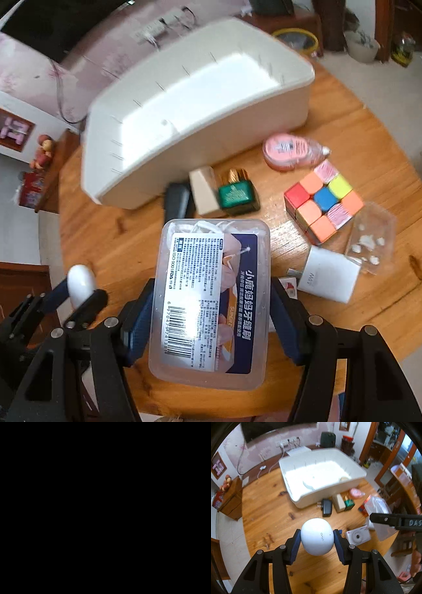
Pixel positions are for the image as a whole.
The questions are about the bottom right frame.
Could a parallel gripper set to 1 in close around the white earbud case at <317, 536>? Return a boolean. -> false
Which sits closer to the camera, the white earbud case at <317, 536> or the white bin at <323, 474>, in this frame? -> white earbud case
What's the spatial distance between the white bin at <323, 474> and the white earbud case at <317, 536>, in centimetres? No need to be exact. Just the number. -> 32
